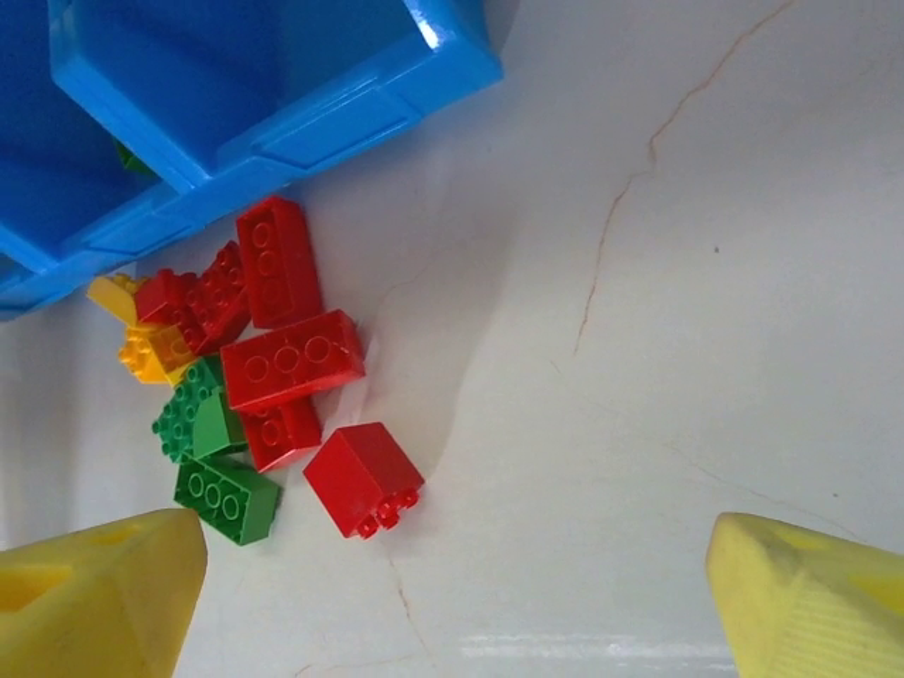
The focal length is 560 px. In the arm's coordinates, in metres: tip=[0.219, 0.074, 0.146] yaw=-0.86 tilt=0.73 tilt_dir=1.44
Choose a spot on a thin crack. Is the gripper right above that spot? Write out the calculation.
Thin crack: pixel (657, 134)
Where the gripper would land: (638, 445)
Offset right in the picture: about 0.008 m
Offset up in the picture: about 0.118 m
Picture right, in the arm's axes = (cos(yaw), sin(yaw)) = (cos(-0.86), sin(-0.86)) = (0.652, -0.758)
Picture up, in the arm's axes = (-sin(yaw), cos(yaw)) = (0.758, 0.652)
Move = offset right * picture right + offset up * picture up = 0.008 * (0.652, -0.758) + 0.118 * (0.758, 0.652) = (0.095, 0.071) m
Goal = tip + move = (0.219, 0.074) + (0.095, 0.071) = (0.314, 0.145) m
Length of the move = sqrt(0.095^2 + 0.071^2) = 0.119 m
Lined up (within 0.02 m)? 0.119 >= 0.02, so no
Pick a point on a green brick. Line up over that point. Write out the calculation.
Green brick: pixel (230, 495)
Where the gripper would land: (638, 445)
Offset right in the picture: about -0.210 m
Offset up in the picture: about -0.041 m
Picture right, in the arm's axes = (cos(yaw), sin(yaw)) = (cos(-0.86), sin(-0.86)) = (0.652, -0.758)
Picture up, in the arm's axes = (-sin(yaw), cos(yaw)) = (0.758, 0.652)
Move = offset right * picture right + offset up * picture up = -0.210 * (0.652, -0.758) + (-0.041) * (0.758, 0.652) = (-0.168, 0.132) m
Goal = tip + move = (0.219, 0.074) + (-0.168, 0.132) = (0.051, 0.206) m
Length of the move = sqrt((-0.168)^2 + 0.132^2) = 0.214 m
Lined up to begin with (within 0.02 m)? 0.214 >= 0.02, so no
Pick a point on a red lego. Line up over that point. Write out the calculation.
Red lego: pixel (362, 476)
Where the gripper would land: (638, 445)
Offset right in the picture: about -0.111 m
Offset up in the picture: about -0.020 m
Picture right, in the arm's axes = (cos(yaw), sin(yaw)) = (cos(-0.86), sin(-0.86)) = (0.652, -0.758)
Picture up, in the arm's axes = (-sin(yaw), cos(yaw)) = (0.758, 0.652)
Move = offset right * picture right + offset up * picture up = -0.111 * (0.652, -0.758) + (-0.020) * (0.758, 0.652) = (-0.088, 0.071) m
Goal = tip + move = (0.219, 0.074) + (-0.088, 0.071) = (0.131, 0.145) m
Length of the move = sqrt((-0.088)^2 + 0.071^2) = 0.113 m
Lined up to begin with (within 0.02 m)? 0.113 >= 0.02, so no
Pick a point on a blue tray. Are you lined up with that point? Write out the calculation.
Blue tray: pixel (240, 98)
Where the gripper would land: (638, 445)
Offset right in the picture: about -0.190 m
Offset up in the picture: about 0.167 m
Picture right, in the arm's axes = (cos(yaw), sin(yaw)) = (cos(-0.86), sin(-0.86)) = (0.652, -0.758)
Picture up, in the arm's axes = (-sin(yaw), cos(yaw)) = (0.758, 0.652)
Move = offset right * picture right + offset up * picture up = -0.190 * (0.652, -0.758) + 0.167 * (0.758, 0.652) = (0.003, 0.253) m
Goal = tip + move = (0.219, 0.074) + (0.003, 0.253) = (0.222, 0.327) m
Length of the move = sqrt(0.003^2 + 0.253^2) = 0.253 m
Lined up (within 0.02 m)? 0.253 >= 0.02, so no
